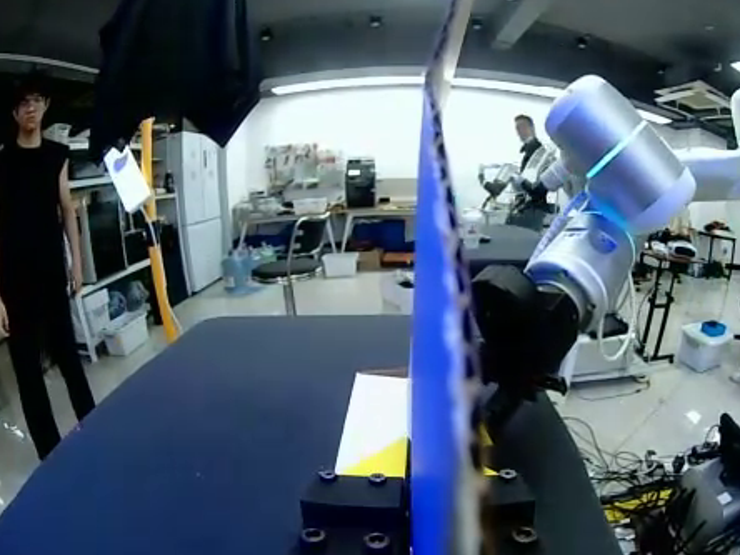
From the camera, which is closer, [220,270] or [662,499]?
[662,499]

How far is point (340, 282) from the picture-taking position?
12.919ft

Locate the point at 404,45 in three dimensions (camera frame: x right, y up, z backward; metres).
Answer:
(0.331, 3.105, -3.950)

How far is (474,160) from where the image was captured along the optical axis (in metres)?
4.579

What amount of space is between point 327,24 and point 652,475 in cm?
520.0

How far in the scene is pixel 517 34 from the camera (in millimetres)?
3179

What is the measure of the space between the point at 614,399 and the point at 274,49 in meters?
5.380

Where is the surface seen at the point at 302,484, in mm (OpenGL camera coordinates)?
(-72, -196, -295)

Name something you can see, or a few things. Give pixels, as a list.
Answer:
- box (447,257)

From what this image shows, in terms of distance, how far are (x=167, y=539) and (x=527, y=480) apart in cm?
35.0

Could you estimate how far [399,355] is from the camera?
0.552m

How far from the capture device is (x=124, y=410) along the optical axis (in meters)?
0.411

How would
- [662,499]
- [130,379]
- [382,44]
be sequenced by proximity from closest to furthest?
[130,379], [662,499], [382,44]

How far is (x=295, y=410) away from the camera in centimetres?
41.9

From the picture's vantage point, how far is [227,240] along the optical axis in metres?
4.467

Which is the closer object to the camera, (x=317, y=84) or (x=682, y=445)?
(x=682, y=445)

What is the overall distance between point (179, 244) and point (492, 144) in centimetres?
423.3

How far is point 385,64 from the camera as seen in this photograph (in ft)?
13.276
